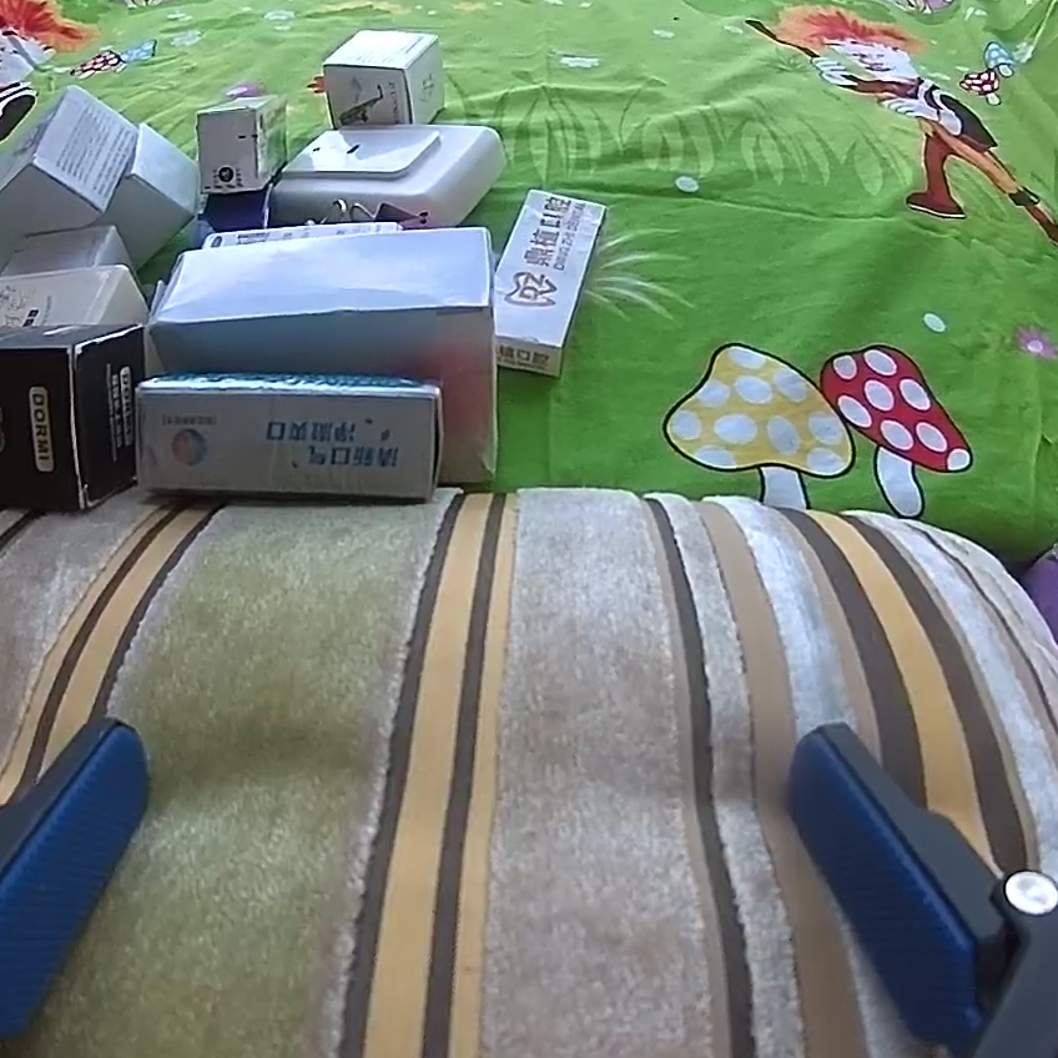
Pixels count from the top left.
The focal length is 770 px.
Ranking the slim white carton at [552, 281] and the larger pale box at [333, 306] by depth, the farther comes out as the slim white carton.
The distance from the larger pale box at [333, 306] to the slim white carton at [552, 281] is 10cm.
The width across the blue-and-white box at [290, 443] works out to 3cm.
